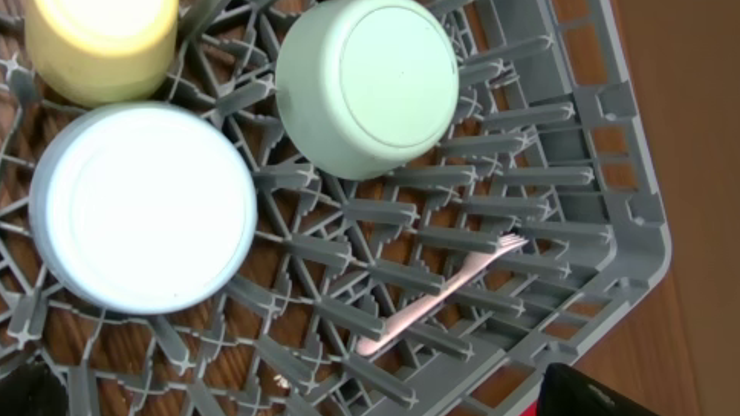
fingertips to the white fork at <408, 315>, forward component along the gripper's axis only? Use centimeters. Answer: Estimated 23.3 centimeters.
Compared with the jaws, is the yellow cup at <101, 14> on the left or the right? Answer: Pretty sure it's left.
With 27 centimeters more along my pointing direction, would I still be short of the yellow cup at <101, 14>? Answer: nope
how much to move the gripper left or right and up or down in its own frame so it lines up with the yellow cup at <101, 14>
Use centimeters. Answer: To line the gripper up with the yellow cup at <101, 14> in its own frame, it should move 8.7 centimeters left and 5.6 centimeters up.
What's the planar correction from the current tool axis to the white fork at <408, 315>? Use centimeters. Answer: The gripper should go 8.1 centimeters right and 16.2 centimeters down.
